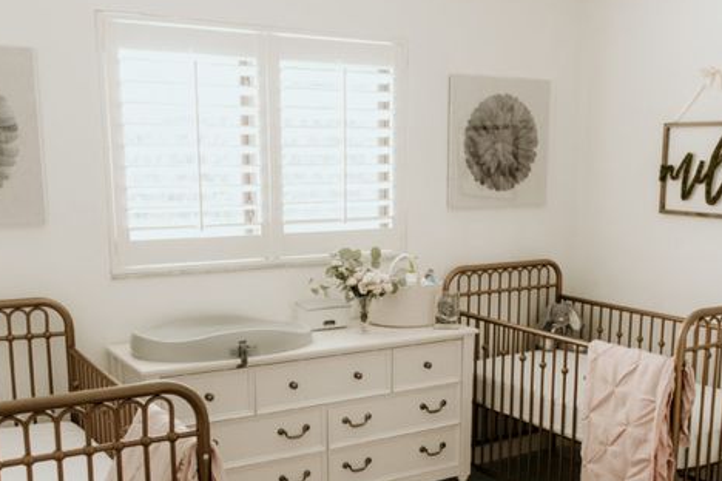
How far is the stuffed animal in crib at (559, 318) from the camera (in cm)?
435.9
